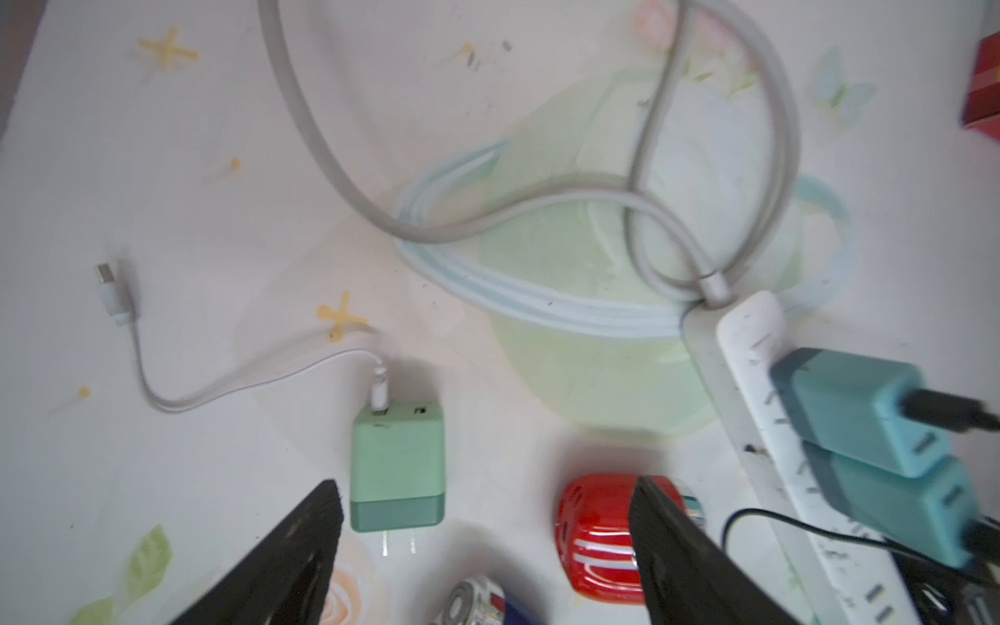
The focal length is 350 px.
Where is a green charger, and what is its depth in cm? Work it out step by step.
Location: (397, 437)
Opposite edges: (351, 468), (444, 466)
Span in the image = √((444 − 351)² + (468 − 466)²) = 93 px
Real span ≈ 3.9 cm
Distance from the camera = focal length × real span ÷ span in the image = 350 × 3.9 ÷ 93 = 14.7 cm
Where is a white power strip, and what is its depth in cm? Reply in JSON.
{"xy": [737, 339], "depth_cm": 17.9}
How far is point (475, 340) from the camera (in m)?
0.183
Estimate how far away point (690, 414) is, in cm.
20.5
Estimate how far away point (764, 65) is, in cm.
20.9
